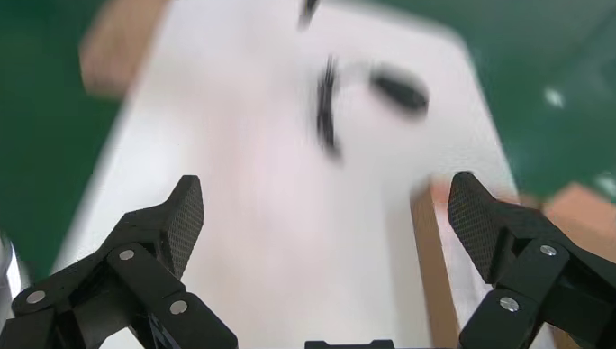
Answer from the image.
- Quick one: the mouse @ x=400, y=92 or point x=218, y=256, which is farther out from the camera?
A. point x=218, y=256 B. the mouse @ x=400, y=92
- B.
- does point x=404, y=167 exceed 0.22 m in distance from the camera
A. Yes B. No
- A.
